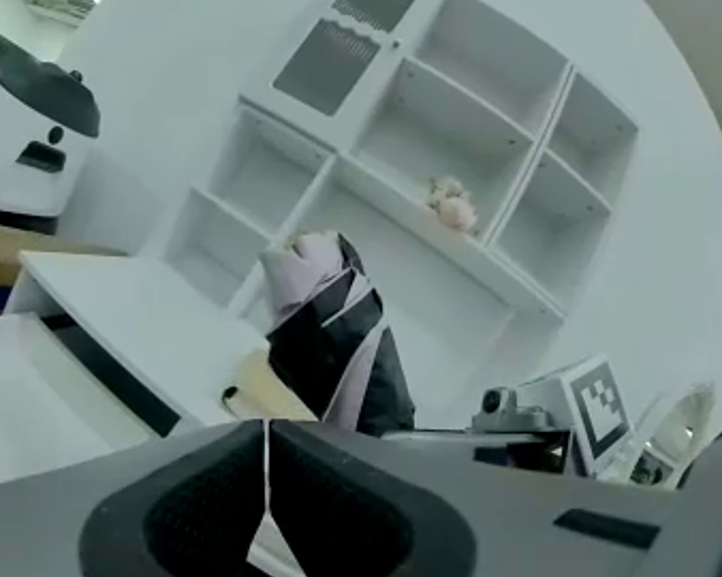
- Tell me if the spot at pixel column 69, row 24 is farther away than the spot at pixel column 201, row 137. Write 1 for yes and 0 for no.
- 1
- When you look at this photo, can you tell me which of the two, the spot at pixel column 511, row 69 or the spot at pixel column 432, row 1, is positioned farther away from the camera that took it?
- I think the spot at pixel column 511, row 69.
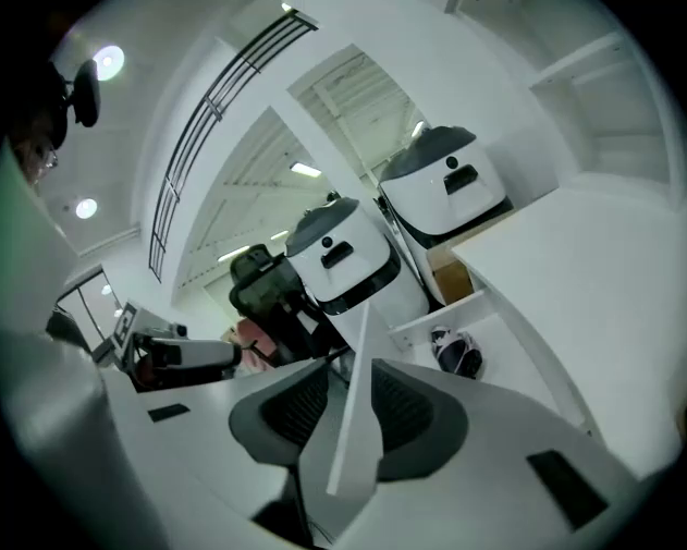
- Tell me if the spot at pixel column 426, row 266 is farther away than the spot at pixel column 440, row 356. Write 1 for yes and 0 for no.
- 1
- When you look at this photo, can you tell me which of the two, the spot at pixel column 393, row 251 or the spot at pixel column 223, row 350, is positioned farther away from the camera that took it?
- I think the spot at pixel column 393, row 251.
